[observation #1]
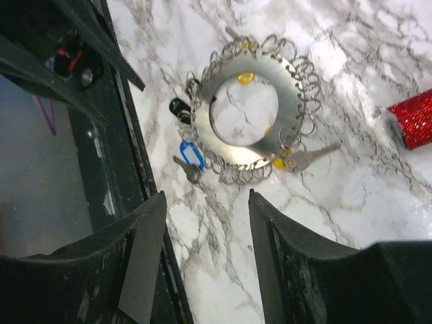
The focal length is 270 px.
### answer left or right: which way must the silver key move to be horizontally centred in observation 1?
Left.

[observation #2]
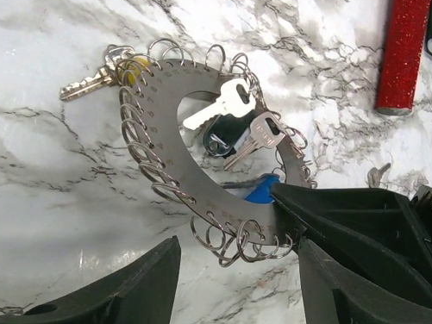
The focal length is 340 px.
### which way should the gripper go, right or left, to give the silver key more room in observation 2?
Right.

